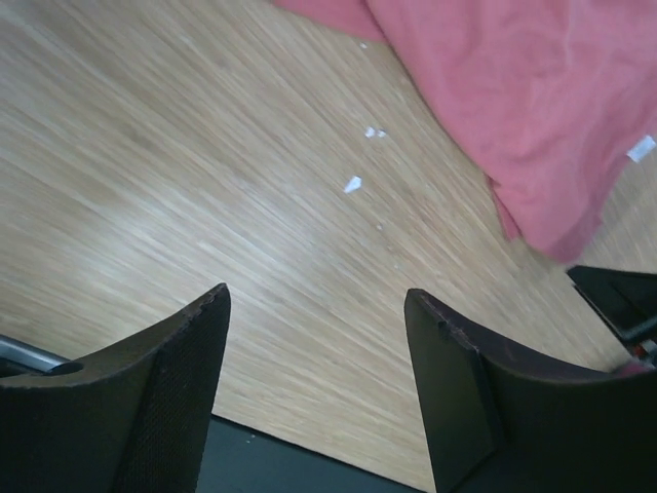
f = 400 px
| the point at 43,318 z-depth (m) | 0.259 |
| the point at 505,298 distance to camera (m) | 0.440 |
| 3D dist the point at 43,318 to the point at 505,298 (m) | 0.420 |
| the point at 55,286 distance from lens (m) | 0.255 |
